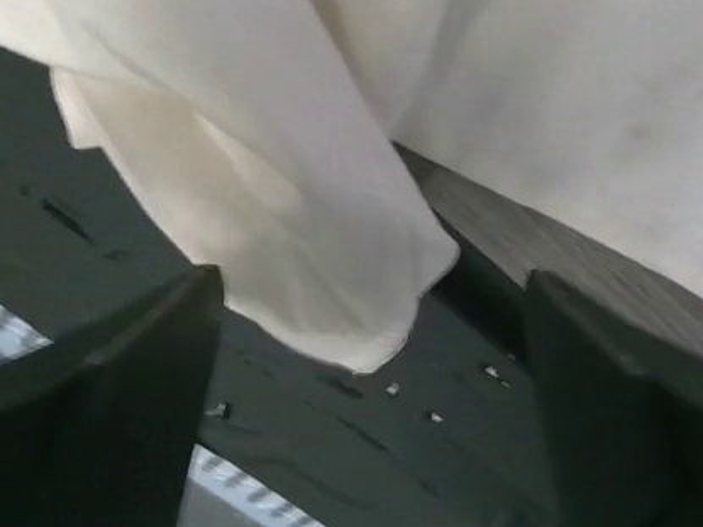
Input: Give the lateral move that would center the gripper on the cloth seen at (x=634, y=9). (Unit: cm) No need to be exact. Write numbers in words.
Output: right six centimetres
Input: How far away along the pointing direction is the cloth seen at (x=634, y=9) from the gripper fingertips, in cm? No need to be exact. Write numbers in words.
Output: five centimetres
